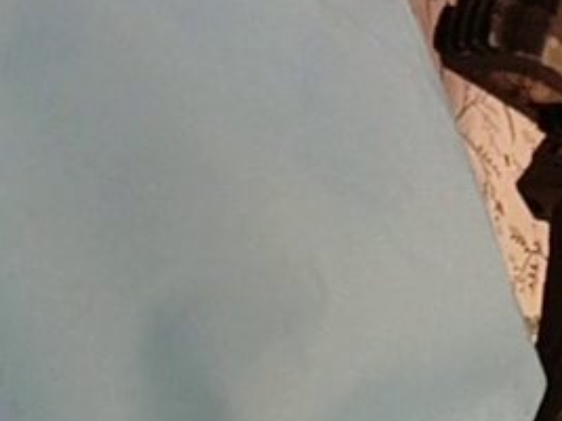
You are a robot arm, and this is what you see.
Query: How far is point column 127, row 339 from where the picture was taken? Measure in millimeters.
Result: 96
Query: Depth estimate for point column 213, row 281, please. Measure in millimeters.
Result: 111
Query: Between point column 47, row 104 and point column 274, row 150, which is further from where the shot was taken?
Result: point column 274, row 150
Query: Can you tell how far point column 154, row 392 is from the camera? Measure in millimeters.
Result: 97
